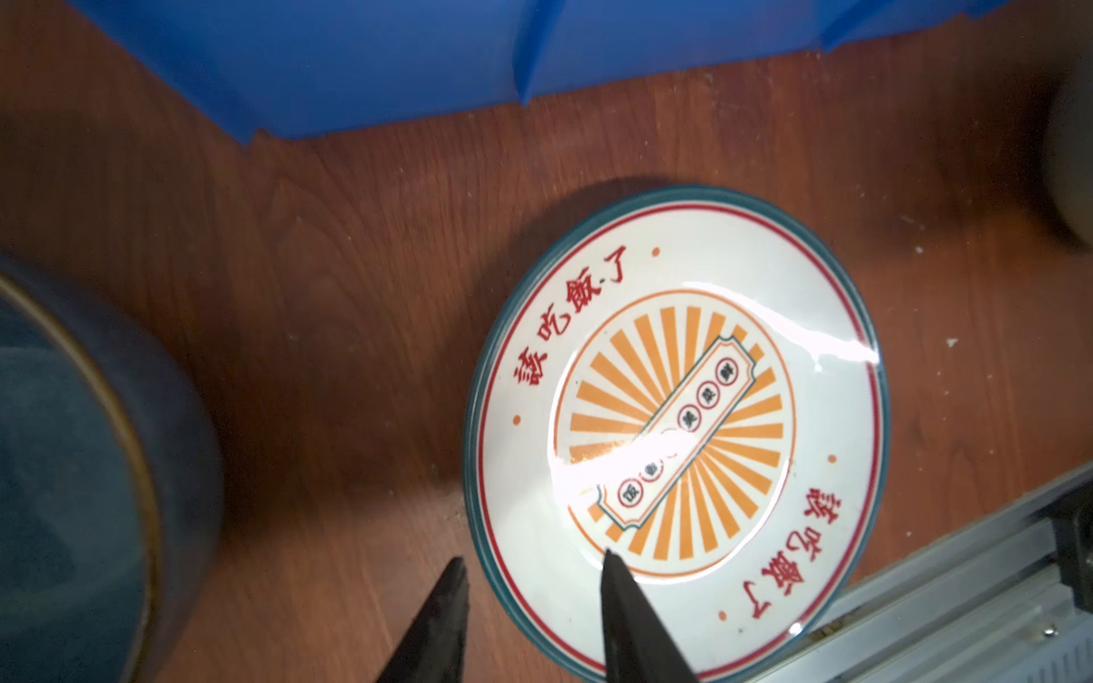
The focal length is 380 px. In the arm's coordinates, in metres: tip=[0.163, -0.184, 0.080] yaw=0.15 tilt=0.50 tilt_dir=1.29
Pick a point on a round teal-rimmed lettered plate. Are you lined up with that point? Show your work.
Round teal-rimmed lettered plate: pixel (677, 411)
Going straight down, the gripper lands at: (501, 491)
Gap right in the image ≈ 0.081 m
Gap up in the image ≈ 0.025 m
Image right, in the arm's axes = (cos(yaw), sin(yaw)) = (cos(0.15), sin(0.15)) = (0.989, 0.149)
Image up, in the arm's axes = (-sin(yaw), cos(yaw)) = (-0.149, 0.989)
Move = gap right × image right + gap up × image up = 0.081 × (0.989, 0.149) + 0.025 × (-0.149, 0.989) = (0.076, 0.037) m
Goal = tip + move = (0.163, -0.184) + (0.076, 0.037) = (0.239, -0.147) m
Length of the move = √(0.076² + 0.037²) = 0.085 m
Lined up (within 0.02 m)? 0.085 ≥ 0.02, so no
